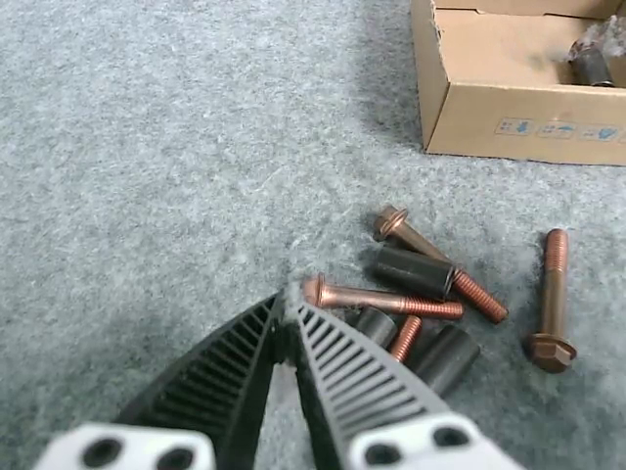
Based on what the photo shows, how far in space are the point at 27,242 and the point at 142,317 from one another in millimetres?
76

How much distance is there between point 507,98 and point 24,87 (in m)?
0.29

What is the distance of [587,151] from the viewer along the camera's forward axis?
247mm

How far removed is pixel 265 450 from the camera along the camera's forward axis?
171 mm

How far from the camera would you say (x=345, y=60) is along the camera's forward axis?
1.002 ft

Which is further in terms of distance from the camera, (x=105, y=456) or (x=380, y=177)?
(x=380, y=177)

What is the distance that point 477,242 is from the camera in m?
0.23

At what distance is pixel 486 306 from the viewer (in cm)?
20.3

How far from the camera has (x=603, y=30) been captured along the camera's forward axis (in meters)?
0.30

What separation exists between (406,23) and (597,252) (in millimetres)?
212

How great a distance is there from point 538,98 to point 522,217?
0.06 m

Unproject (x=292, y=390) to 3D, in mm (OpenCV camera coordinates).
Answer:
(-9, 64, 182)

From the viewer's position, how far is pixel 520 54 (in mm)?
309

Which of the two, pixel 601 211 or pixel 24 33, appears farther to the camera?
pixel 24 33

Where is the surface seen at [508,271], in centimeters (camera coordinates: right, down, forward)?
(9.5, 1.8, 21.7)

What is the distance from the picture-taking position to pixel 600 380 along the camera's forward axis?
0.19 m

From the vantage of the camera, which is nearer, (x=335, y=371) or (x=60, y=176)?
(x=335, y=371)
